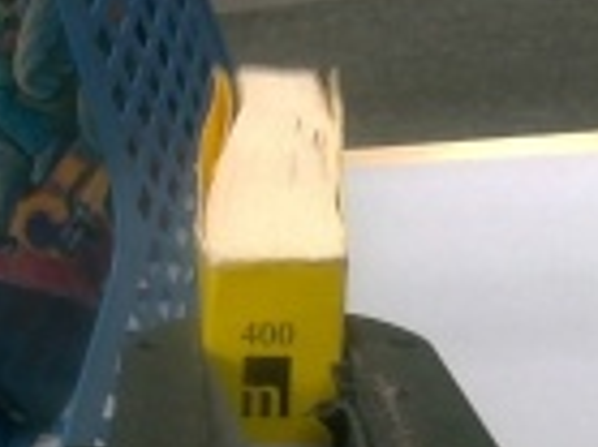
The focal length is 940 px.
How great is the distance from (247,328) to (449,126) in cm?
137.9

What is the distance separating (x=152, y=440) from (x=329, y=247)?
26 mm

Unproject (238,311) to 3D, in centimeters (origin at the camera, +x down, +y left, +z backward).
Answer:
(0.9, 0.6, -9.0)

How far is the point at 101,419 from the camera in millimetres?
298

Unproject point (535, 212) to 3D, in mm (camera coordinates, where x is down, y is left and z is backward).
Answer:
(-3, -99, -417)

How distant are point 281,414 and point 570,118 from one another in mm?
1374

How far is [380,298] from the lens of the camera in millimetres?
402

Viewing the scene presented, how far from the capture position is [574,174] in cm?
42.8

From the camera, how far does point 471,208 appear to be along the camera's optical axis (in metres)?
0.426

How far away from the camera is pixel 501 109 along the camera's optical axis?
1.447 m

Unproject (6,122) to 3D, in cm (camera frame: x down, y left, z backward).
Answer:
(-3.9, 11.4, -35.9)

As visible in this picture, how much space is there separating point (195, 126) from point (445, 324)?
134 millimetres

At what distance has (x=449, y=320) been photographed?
38.7 cm

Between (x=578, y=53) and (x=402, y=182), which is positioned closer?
(x=402, y=182)

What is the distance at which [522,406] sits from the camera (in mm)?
354

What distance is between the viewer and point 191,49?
16.20 inches

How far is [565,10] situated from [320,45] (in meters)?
0.388

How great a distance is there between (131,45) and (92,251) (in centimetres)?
10.2

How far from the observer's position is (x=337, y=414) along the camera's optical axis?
0.091 m
